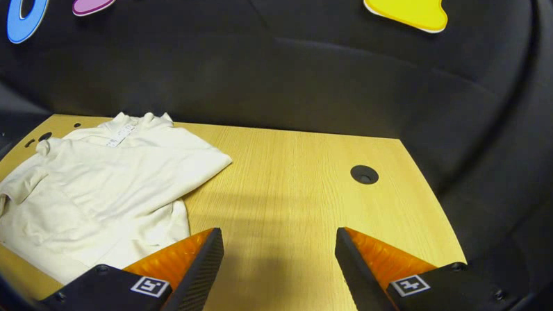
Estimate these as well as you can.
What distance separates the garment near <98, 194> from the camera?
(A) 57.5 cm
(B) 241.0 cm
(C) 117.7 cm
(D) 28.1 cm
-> (D)
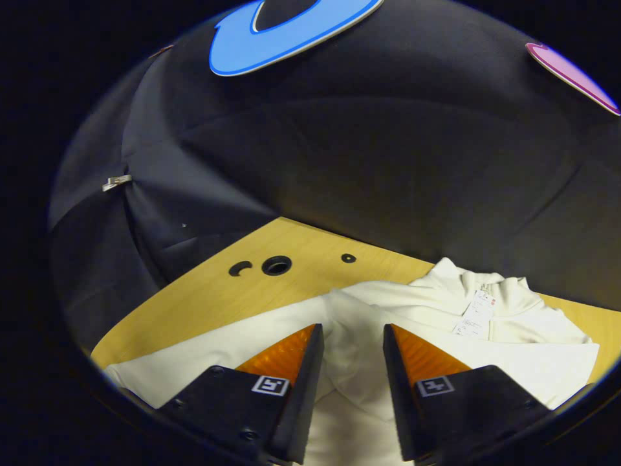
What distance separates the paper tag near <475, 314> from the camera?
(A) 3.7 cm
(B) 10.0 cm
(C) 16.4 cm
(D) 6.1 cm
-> (C)
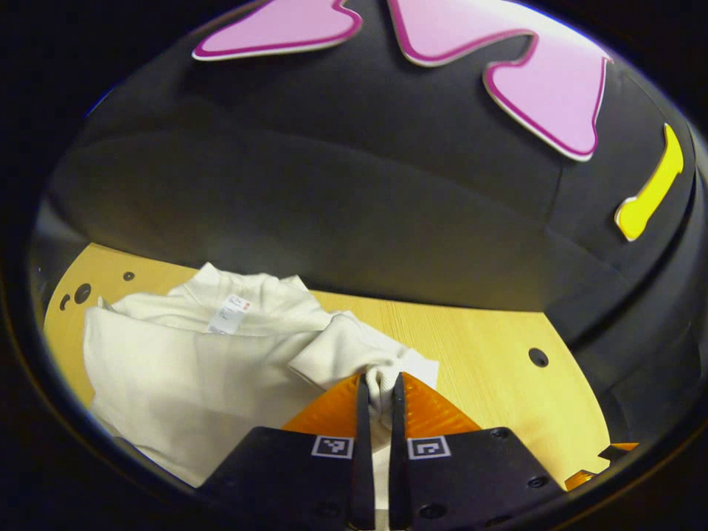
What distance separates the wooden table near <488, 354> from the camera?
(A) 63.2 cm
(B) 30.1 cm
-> (B)
